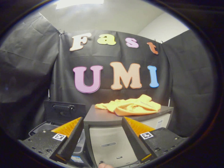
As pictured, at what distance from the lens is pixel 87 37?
733mm

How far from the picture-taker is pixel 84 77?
69.5 centimetres

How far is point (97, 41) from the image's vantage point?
2.474ft

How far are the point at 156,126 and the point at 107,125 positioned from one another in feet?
0.669

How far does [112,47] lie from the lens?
2.517 ft

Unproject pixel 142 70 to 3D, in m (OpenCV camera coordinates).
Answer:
(0.333, -0.166, 0.783)

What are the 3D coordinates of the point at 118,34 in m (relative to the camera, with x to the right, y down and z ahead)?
(0.105, -0.765, 0.820)

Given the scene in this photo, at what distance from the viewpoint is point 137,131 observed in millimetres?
84

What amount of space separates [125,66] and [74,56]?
0.537 meters

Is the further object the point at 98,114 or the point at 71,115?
the point at 71,115

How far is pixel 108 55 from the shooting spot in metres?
0.739

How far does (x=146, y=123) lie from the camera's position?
0.693 ft

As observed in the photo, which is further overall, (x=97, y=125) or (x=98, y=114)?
(x=98, y=114)

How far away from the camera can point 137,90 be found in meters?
0.752

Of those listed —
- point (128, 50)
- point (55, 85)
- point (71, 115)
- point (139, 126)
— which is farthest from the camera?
point (128, 50)

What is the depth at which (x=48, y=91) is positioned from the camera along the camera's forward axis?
56.4 cm

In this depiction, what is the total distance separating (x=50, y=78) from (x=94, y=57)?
512 millimetres

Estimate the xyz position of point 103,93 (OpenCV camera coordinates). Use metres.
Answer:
(-0.076, 0.095, 0.699)

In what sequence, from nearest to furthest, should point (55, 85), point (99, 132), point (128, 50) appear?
point (99, 132) < point (55, 85) < point (128, 50)

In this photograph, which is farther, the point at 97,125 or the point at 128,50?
the point at 128,50

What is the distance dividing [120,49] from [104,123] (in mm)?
824

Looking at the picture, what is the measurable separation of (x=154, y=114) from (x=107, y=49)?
790 mm
